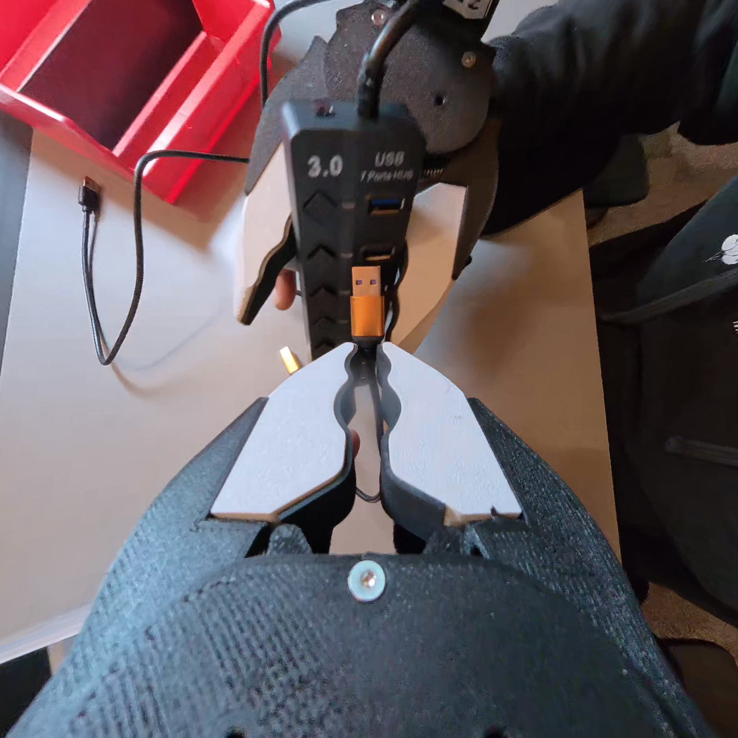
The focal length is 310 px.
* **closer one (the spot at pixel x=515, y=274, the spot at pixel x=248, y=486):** The spot at pixel x=248, y=486
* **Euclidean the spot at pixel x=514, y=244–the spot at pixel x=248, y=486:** 313 mm
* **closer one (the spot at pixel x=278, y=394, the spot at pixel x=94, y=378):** The spot at pixel x=278, y=394
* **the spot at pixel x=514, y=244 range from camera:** 293 mm
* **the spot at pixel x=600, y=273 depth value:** 310 mm
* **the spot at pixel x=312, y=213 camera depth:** 116 mm
